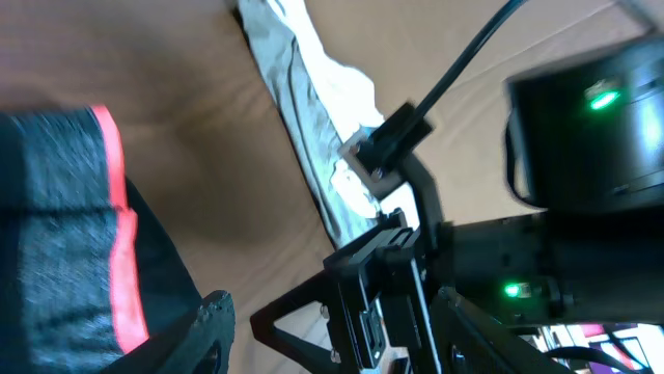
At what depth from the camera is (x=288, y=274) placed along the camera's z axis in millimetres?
369

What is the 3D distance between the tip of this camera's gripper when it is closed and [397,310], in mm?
67

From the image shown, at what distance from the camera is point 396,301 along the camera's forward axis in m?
0.152

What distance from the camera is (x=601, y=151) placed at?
0.124m

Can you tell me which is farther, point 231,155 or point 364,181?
point 231,155

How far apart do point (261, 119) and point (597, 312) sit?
383 mm

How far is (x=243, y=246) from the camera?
327 millimetres

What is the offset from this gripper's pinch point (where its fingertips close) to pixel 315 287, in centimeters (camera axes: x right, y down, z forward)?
(-0.7, 1.1, 5.6)

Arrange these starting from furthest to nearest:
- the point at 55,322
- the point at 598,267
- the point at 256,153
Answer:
the point at 256,153
the point at 55,322
the point at 598,267

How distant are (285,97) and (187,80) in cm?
16.3

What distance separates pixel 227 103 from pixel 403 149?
276 mm

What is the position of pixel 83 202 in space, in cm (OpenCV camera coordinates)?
(-15.6, 0.9, 20.7)

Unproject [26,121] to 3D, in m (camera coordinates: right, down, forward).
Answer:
(-0.184, -0.040, 0.199)

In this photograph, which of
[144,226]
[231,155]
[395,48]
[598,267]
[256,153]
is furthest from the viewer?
[395,48]

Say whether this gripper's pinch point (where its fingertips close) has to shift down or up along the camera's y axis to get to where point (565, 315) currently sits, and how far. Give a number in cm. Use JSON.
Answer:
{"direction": "down", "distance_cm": 2.5}

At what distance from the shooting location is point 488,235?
169mm

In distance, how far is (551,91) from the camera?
0.408 ft

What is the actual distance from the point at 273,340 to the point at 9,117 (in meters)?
0.203

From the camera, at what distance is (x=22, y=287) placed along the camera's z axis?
177 mm

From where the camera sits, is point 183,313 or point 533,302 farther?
point 183,313

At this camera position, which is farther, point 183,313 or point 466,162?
point 466,162

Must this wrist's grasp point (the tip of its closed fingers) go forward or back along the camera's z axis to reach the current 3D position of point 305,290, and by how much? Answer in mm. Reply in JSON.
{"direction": "forward", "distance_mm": 62}

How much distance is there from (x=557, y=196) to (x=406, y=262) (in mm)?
68

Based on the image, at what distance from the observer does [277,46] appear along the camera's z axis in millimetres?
483

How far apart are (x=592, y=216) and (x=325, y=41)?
64.6 centimetres

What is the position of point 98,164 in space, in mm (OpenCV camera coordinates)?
(-156, -15, 220)

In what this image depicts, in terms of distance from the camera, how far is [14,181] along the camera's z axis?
18.4 centimetres
